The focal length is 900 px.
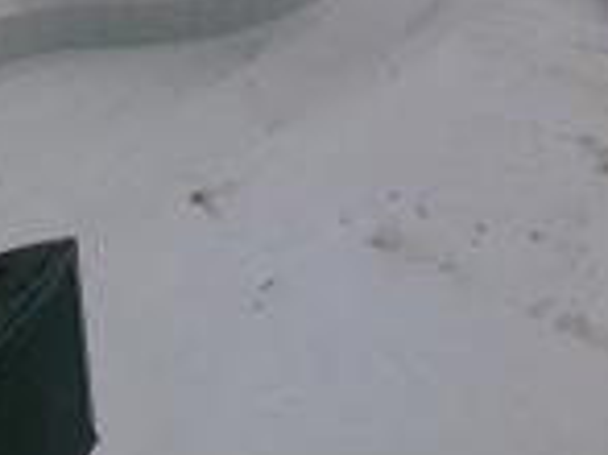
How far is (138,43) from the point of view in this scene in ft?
1.011

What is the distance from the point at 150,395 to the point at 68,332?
0.097 m

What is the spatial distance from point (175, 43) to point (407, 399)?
0.553 feet

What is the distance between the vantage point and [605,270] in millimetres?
222

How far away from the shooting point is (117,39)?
1.007 ft

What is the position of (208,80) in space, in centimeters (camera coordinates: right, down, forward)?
(-3.0, -4.7, 29.2)

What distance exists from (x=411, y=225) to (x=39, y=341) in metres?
0.157

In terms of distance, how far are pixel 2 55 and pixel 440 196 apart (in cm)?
15.2

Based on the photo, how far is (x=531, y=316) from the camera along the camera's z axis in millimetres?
210

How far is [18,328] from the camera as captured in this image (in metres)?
0.084

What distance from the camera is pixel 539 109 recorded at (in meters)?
0.280

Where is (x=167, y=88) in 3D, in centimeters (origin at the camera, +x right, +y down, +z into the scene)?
(-4.3, -4.3, 28.7)

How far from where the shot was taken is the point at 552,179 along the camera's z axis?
0.823 ft

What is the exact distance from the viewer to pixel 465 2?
33.6 cm

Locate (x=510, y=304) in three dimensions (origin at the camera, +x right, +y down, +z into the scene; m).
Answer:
(0.049, 0.018, 0.213)

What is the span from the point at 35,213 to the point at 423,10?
164 millimetres

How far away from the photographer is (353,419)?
0.186 metres
